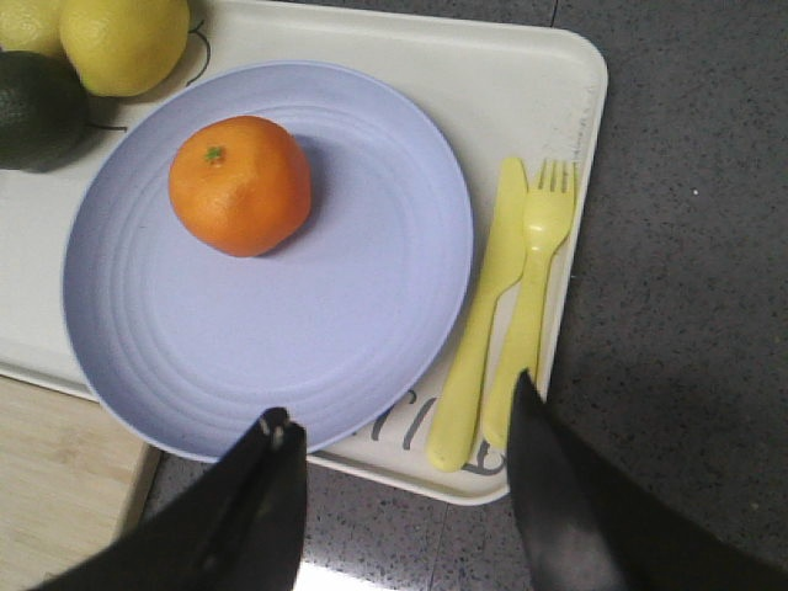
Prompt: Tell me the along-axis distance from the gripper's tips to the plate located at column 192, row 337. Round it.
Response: The plate located at column 192, row 337 is 21 cm ahead.

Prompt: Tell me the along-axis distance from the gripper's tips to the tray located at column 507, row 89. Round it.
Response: The tray located at column 507, row 89 is 27 cm ahead.

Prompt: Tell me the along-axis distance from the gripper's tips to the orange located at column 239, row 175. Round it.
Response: The orange located at column 239, row 175 is 19 cm ahead.

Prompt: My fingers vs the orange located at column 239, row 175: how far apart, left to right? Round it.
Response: Roughly 8 cm to the left for the orange located at column 239, row 175.

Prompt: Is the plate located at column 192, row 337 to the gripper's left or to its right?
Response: Left.

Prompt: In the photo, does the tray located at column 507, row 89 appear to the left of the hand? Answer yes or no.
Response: No.

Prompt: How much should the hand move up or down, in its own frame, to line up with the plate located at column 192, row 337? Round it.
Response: The gripper's vertical error to the plate located at column 192, row 337, expressed in its own frame, is 8 cm down.

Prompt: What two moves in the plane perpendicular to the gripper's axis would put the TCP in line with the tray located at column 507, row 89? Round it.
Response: To center the tray located at column 507, row 89 on the tool axis, the gripper moves 6 cm to the right and 5 cm up.

